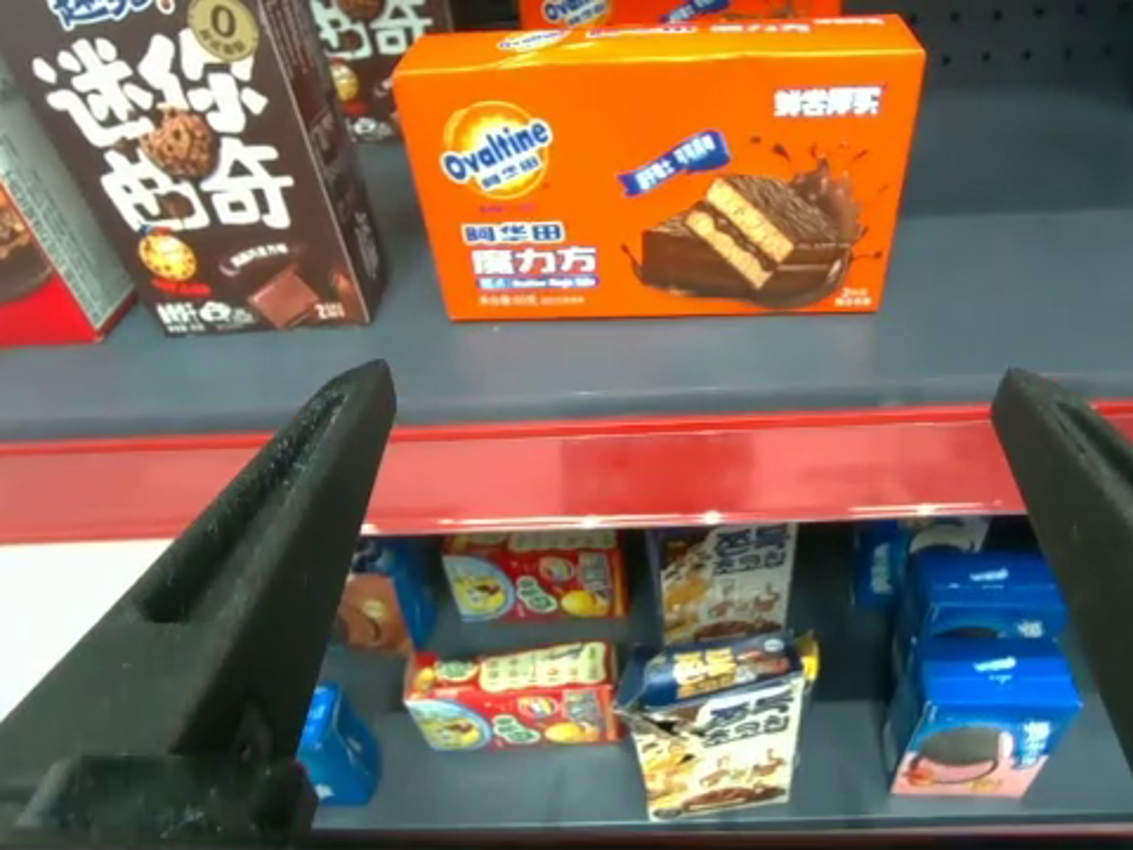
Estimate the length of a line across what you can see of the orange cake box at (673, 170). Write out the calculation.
Real size ≈ 16.9 cm
Edge pixels: (417, 179), (905, 162)
Apparent size = √((905 − 417)² + (179 − 162)²) = 488 px
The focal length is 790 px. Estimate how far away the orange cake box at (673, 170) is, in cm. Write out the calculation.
Depth = focal length × real size / apparent size = 790 × 16.9 / 488 = 27.4 cm
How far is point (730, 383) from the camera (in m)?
0.283
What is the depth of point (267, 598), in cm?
8.3
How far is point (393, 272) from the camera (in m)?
0.350
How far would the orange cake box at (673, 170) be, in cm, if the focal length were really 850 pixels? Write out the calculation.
Depth = focal length × real size / apparent size = 850 × 16.9 / 488 = 29.4 cm
